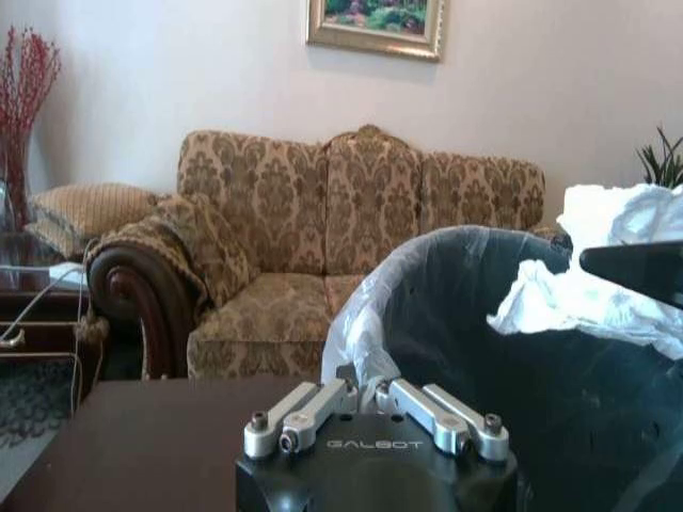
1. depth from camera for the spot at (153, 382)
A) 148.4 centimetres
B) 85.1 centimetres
B) 85.1 centimetres
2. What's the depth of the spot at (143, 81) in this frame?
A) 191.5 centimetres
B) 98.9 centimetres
A) 191.5 centimetres
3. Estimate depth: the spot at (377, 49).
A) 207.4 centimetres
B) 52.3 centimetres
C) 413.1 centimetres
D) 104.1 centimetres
A) 207.4 centimetres
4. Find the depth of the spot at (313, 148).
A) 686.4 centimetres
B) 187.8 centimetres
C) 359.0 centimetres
B) 187.8 centimetres
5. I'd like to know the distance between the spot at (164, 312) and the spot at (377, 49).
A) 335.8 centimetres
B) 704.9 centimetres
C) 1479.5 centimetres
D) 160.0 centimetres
D) 160.0 centimetres
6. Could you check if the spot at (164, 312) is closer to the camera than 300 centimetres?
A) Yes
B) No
A) Yes
